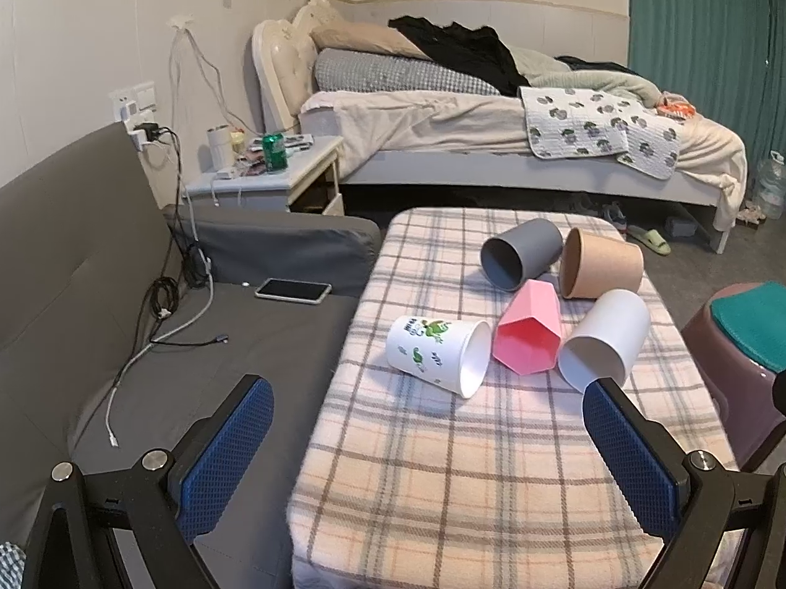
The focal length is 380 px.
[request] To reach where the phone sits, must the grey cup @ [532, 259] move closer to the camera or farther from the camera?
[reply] farther
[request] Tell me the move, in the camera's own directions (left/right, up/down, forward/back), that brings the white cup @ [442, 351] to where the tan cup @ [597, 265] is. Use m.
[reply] 0.182 m right, then 0.074 m up, then 0.093 m forward
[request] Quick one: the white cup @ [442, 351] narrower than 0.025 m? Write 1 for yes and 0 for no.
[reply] 0
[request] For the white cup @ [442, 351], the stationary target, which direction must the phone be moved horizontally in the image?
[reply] right
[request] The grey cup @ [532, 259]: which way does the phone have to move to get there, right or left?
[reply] right
